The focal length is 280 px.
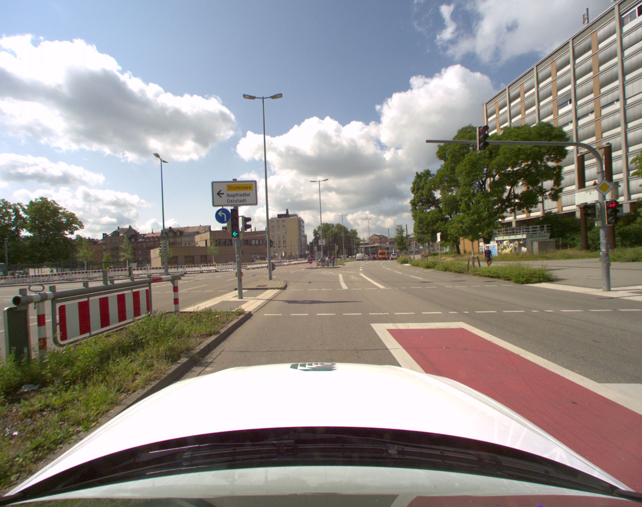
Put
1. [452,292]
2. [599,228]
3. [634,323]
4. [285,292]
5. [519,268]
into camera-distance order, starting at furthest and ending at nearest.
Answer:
1. [599,228]
2. [519,268]
3. [285,292]
4. [452,292]
5. [634,323]

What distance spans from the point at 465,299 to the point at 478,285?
4.58 metres

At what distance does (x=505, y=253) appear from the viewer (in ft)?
103

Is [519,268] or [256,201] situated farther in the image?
[519,268]

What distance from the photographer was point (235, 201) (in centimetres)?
1058

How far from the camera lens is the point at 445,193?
140 ft

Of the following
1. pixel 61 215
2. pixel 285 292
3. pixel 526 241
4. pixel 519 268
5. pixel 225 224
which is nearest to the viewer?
pixel 225 224

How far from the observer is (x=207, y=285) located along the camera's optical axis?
55.2 feet

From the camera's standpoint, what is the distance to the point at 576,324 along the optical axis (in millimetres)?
6005

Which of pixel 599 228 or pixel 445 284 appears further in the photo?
pixel 599 228

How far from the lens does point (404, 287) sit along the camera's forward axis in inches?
529

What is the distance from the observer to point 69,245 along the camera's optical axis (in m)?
73.9

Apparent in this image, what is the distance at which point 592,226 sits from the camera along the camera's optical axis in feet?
114

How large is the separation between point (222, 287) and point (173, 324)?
1193 cm

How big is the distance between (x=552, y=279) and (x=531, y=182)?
103ft

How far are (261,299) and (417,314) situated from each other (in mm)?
5571

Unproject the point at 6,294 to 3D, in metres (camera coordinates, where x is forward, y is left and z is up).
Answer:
(19.46, 23.14, -2.98)

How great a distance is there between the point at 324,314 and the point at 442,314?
3.00m

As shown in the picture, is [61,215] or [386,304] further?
[61,215]

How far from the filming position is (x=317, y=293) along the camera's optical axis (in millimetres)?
11950

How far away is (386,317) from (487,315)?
245 centimetres

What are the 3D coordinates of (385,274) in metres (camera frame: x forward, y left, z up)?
(23.18, -5.20, -1.69)

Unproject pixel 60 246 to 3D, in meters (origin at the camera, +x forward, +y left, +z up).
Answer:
(70.92, 69.11, 1.89)
